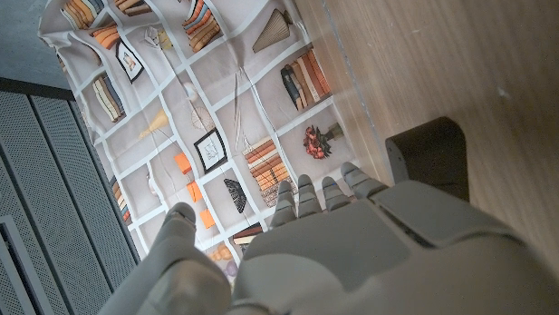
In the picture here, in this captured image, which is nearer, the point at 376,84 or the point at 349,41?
the point at 376,84

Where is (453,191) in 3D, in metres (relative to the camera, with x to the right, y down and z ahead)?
(0.123, 0.022, 0.145)

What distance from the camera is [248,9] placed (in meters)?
0.611

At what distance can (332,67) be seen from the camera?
1.433ft

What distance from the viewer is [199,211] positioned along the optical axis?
68.1 centimetres

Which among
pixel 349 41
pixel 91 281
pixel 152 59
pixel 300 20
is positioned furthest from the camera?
pixel 91 281

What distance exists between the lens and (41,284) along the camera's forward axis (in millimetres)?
934

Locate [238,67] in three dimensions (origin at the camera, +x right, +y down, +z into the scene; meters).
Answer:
(-0.128, -0.256, 0.631)

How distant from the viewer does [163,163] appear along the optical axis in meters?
0.693

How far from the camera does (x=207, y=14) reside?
651mm

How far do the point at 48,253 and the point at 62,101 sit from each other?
3.043 ft

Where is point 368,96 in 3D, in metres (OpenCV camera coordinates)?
(0.122, -0.077, 0.284)

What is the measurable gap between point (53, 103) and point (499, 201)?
6.651 feet

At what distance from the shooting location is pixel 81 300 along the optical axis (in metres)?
1.033

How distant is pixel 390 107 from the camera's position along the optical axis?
228mm

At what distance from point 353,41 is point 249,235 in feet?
1.858

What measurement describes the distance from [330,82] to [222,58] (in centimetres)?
34.2

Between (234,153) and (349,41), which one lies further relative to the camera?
(234,153)

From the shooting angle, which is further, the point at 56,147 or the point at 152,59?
the point at 56,147

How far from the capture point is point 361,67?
269mm

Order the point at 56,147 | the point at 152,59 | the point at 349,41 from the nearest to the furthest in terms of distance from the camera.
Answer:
the point at 349,41 < the point at 152,59 < the point at 56,147

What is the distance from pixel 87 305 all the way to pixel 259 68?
1456 millimetres

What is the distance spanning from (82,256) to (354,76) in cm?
160.6
